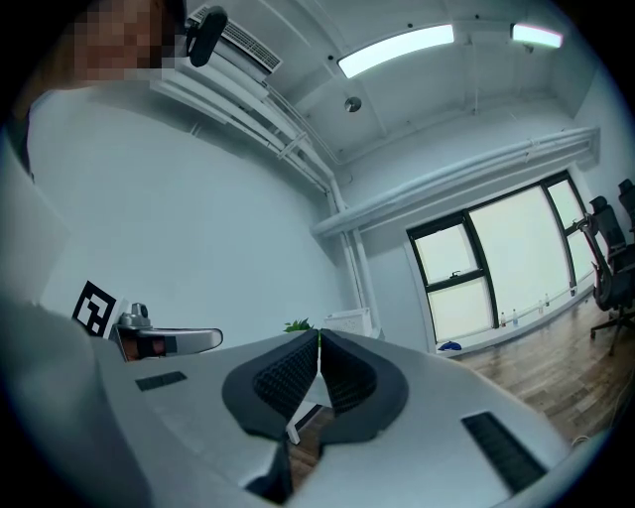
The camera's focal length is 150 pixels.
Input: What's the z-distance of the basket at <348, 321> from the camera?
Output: 111.6 cm
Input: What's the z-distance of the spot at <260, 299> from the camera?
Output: 112.5 cm
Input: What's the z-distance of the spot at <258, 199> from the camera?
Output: 141.7 cm
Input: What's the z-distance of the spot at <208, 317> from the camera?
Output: 76.3 cm
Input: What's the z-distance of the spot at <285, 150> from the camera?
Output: 143.9 cm
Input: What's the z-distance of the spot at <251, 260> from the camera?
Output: 116.8 cm
